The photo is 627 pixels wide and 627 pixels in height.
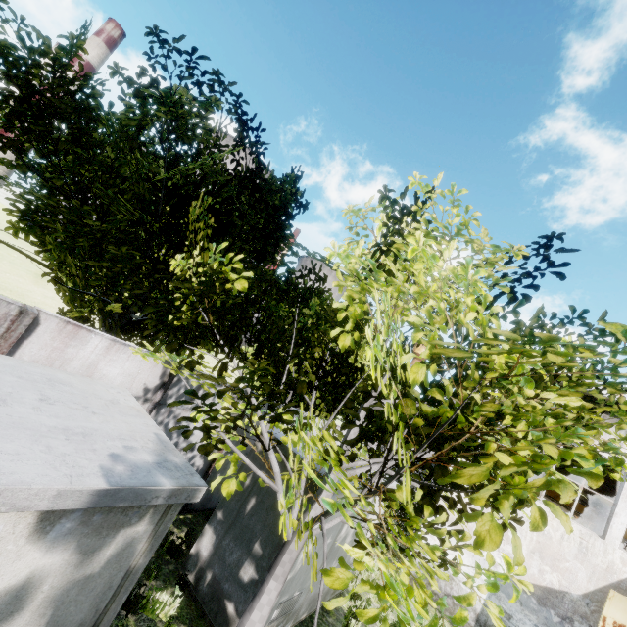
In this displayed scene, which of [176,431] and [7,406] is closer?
[7,406]

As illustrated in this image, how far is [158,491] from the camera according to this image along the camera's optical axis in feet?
9.23

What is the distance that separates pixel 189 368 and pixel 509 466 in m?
3.51

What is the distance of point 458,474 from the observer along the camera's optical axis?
1.77 metres

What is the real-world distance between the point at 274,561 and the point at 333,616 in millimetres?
6146

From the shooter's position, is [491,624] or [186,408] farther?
[491,624]

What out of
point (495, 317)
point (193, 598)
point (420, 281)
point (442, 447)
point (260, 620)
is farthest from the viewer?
point (193, 598)

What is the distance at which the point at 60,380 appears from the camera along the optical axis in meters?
3.64

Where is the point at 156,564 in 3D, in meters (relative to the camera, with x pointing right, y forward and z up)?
(-3.13, 6.24, -5.00)

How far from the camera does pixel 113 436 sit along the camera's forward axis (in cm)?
315

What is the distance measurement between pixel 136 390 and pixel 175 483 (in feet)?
13.8

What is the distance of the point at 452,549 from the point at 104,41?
77025mm

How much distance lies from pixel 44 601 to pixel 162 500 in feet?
3.21

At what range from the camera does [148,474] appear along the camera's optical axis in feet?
9.44

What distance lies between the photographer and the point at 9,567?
7.11ft

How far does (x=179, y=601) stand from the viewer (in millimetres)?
5676

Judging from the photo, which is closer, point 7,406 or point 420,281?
point 420,281

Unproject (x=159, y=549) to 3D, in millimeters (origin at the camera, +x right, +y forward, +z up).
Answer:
(-3478, 7066, -5311)

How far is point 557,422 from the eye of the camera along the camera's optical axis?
200 centimetres

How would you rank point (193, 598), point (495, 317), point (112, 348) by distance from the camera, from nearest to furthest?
point (495, 317) < point (112, 348) < point (193, 598)

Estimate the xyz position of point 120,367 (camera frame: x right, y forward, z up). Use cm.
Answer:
(-376, 609, -106)

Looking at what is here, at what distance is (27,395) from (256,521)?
5.14 metres

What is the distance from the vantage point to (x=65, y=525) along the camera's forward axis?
7.77 feet
